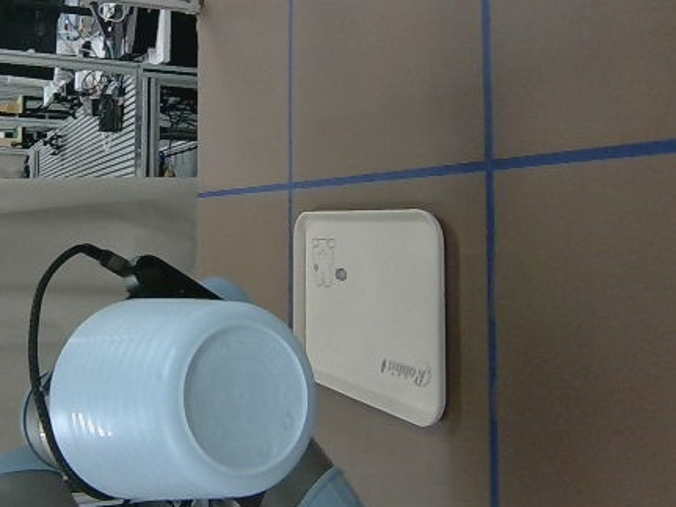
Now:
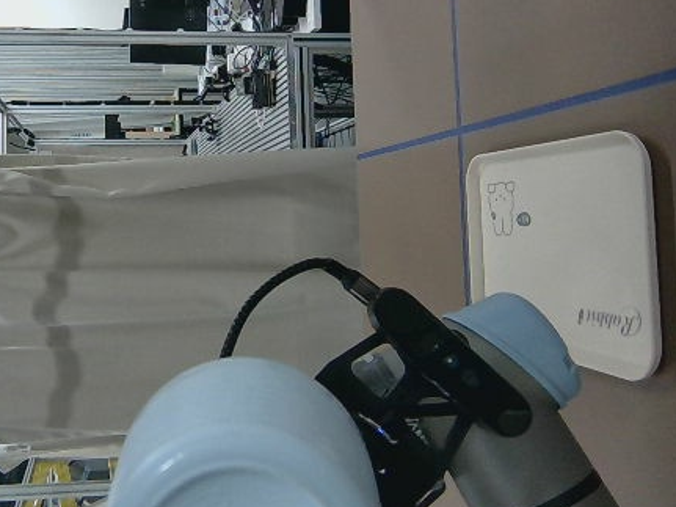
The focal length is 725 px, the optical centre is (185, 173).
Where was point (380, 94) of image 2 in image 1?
[222, 140]
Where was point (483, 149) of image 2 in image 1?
[310, 207]
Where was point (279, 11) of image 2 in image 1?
[130, 40]
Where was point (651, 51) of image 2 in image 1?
[448, 145]
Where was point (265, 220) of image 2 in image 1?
[107, 244]
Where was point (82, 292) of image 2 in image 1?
out of view
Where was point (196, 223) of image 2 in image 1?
[38, 246]
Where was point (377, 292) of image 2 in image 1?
moved
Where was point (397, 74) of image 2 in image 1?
[238, 124]
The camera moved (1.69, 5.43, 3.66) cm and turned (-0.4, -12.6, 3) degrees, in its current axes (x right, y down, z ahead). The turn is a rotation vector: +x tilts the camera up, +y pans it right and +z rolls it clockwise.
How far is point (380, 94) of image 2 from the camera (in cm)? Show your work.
Match in image 1: (222, 140)
Lens distortion: small
Without the rotation = (222, 140) rotated by (0.4, 12.6, -3) degrees = (384, 127)
Disparity in y = 127 − 94 = 33 px
Pixels from centre = 127 − 173 = -46 px
Depth = (focal length × move down − pixels from centre × move ahead) ÷ disparity = (725 × 5.43 − (-46) × 3.66) ÷ 33 = (3936.75 − (-168.36)) ÷ 33 = 4105.11 ÷ 33 = 124.4 cm
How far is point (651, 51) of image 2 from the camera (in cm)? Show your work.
Match in image 1: (448, 145)
Lens distortion: small
Without the rotation = (448, 145) rotated by (0.4, 12.6, -3) degrees = (645, 117)
Disparity in y = 117 − 51 = 66 px
Pixels from centre = 117 − 173 = -56 px
Depth = (focal length × move down − pixels from centre × move ahead) ÷ disparity = (725 × 5.43 − (-56) × 3.66) ÷ 66 = (3936.75 − (-204.96)) ÷ 66 = 4141.71 ÷ 66 = 62.8 cm
